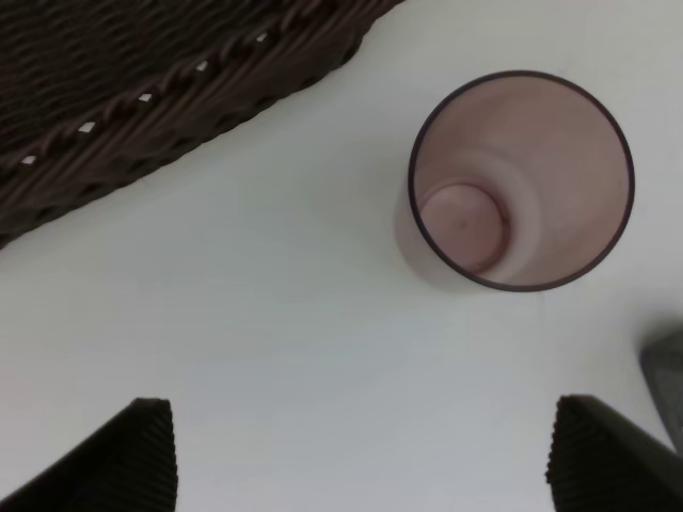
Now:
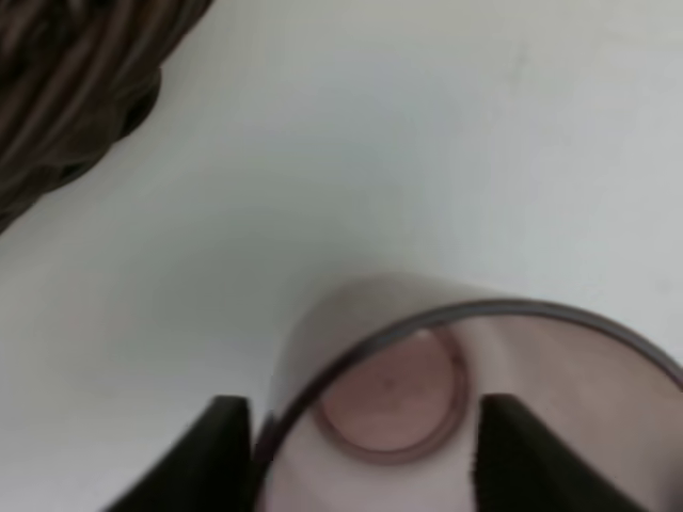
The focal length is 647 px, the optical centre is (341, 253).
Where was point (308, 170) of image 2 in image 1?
[428, 108]
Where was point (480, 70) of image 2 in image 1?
[537, 64]
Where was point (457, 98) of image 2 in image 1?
hidden
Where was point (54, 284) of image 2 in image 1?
[274, 152]
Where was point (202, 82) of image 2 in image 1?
[374, 50]
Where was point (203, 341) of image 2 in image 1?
[352, 198]
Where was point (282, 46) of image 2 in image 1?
[422, 36]
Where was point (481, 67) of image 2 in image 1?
[538, 62]
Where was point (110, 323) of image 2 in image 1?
[301, 179]
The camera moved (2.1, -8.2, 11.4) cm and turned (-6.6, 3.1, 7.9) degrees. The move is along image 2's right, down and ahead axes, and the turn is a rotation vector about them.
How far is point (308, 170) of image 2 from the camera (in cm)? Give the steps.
Match in image 1: (428, 108)
Lens distortion: small
Without the rotation = (428, 108) rotated by (6.6, -3.1, -7.9) degrees = (368, 20)
Shift in y = 20 - 170 = -150 px
Pixels from centre = 20 - 253 = -233 px
Depth = (focal length × move down - pixels from centre × move ahead) / shift = (647 × (-8.2) - (-233) × 11.4) / (-150) = (-5305.4 - (-2656.2)) / (-150) = -2649.2 / (-150) = 17.7 cm
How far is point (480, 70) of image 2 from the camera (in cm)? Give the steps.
Match in image 1: (537, 64)
Lens distortion: small
Without the rotation = (537, 64) rotated by (6.6, -3.1, -7.9) degrees = (473, -41)
Shift in y = -41 - 70 = -111 px
Pixels from centre = -41 - 253 = -294 px
Depth = (focal length × move down - pixels from centre × move ahead) / shift = (647 × (-8.2) - (-294) × 11.4) / (-111) = (-5305.4 - (-3351.6)) / (-111) = -1953.8 / (-111) = 17.6 cm
